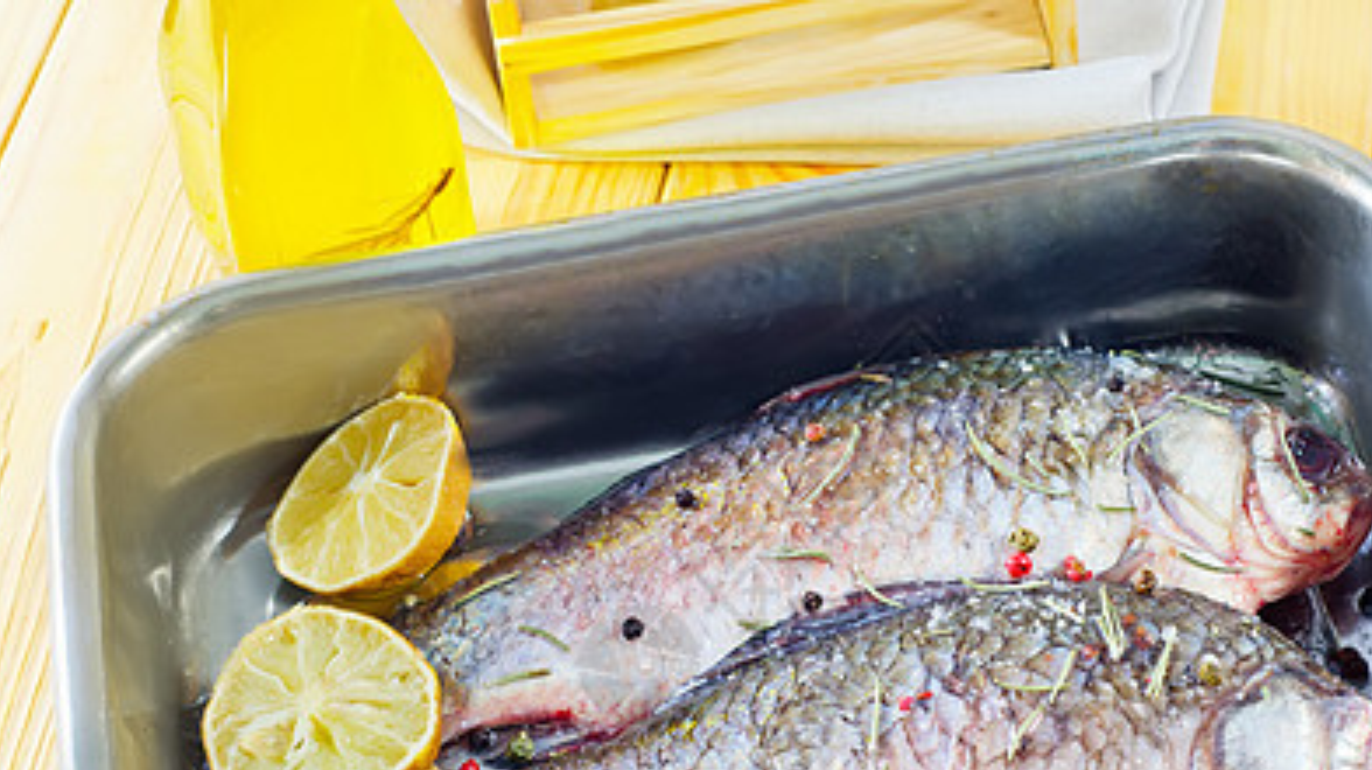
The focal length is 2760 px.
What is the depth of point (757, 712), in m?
0.61
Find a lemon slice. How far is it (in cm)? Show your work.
Location: (320, 719)
Opposite edges: (211, 768), (432, 670)
Apparent span = √((432 - 211)² + (768 - 670)²) = 242 px
Actual span ≈ 5.5 cm
Depth = focal length · actual span / apparent span = 2760 · 5.5 / 242 = 62.7 cm
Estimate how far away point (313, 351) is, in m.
0.68
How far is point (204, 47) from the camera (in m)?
0.67
